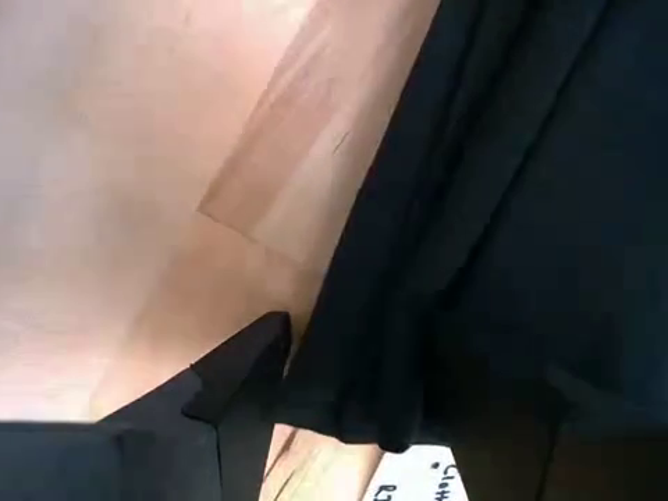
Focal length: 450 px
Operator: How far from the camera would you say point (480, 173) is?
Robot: Estimated at 9.2 centimetres.
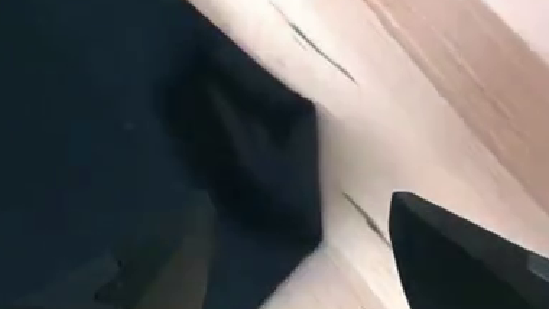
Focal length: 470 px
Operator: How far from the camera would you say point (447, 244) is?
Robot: Estimated at 8.2 centimetres.
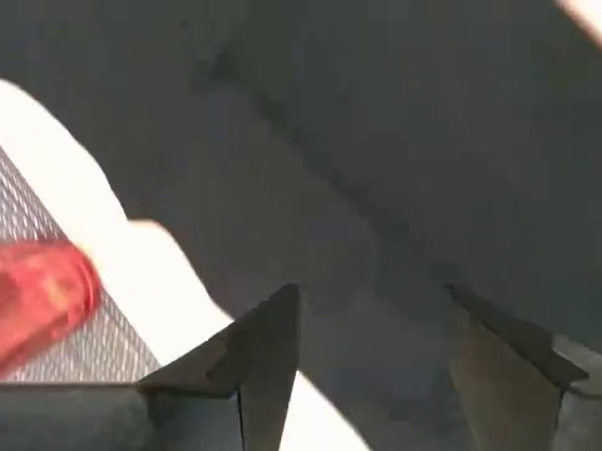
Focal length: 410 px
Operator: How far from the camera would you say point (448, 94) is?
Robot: Estimated at 18.2 centimetres.
